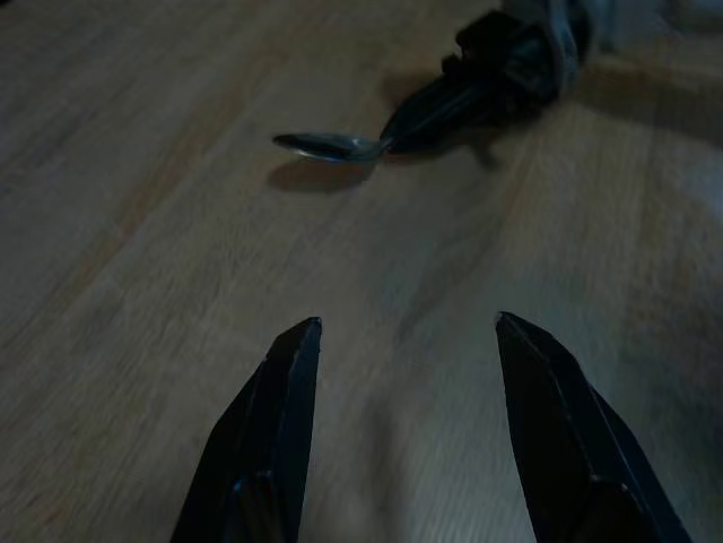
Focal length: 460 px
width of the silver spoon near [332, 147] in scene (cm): 1.7
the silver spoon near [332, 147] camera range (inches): 10.4
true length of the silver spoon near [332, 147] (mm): 65
